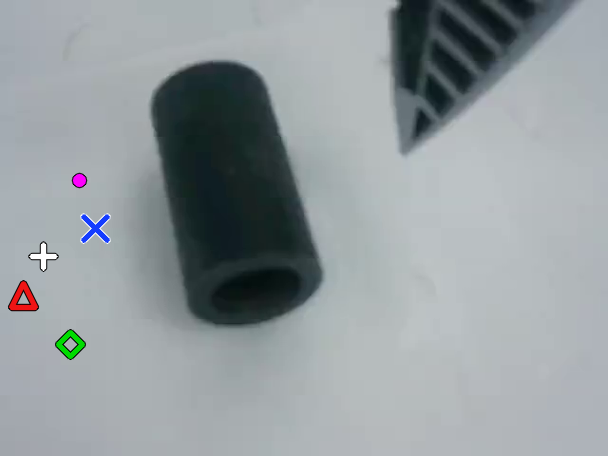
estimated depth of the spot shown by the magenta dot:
0.141 m.
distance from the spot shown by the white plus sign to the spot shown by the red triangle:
0.015 m.
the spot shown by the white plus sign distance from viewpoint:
0.142 m.
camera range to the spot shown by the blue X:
0.142 m.
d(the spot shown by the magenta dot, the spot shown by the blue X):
0.016 m.
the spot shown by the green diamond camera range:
0.144 m.
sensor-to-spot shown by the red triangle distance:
0.143 m.
